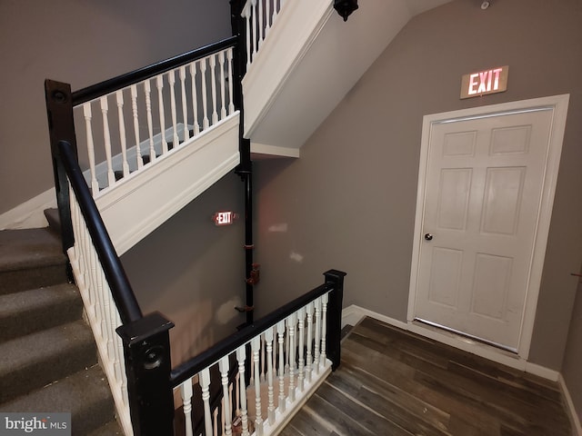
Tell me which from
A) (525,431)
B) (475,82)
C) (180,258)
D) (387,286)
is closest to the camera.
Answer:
(525,431)

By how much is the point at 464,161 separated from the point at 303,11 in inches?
65.8

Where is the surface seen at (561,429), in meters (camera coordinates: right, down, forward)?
(1.55, 1.21, 1.39)

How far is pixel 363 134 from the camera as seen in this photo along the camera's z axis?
7.95 ft

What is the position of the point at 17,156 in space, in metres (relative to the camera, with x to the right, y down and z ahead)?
(-2.24, -0.50, 1.99)

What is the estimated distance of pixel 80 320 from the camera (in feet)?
4.45

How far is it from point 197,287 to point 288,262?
120 centimetres

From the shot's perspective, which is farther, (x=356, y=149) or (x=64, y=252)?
(x=356, y=149)

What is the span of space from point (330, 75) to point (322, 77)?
94 millimetres

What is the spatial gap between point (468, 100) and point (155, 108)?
2.96 metres

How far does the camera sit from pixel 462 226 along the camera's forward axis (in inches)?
79.5

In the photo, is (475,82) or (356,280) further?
(356,280)

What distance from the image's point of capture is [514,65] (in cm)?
171

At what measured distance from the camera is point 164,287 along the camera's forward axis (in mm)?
2809

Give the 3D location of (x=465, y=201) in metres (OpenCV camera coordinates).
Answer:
(1.43, -0.14, 1.99)

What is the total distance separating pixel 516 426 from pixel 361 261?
1491 mm

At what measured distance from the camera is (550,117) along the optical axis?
164cm

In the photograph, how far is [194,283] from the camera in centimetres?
305

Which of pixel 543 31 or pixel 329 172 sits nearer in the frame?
pixel 543 31

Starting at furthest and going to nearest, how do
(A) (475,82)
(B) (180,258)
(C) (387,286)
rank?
(B) (180,258) → (C) (387,286) → (A) (475,82)

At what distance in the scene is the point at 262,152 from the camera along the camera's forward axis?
8.32ft

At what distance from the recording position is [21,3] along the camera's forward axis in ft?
6.17

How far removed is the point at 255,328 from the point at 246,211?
2053mm
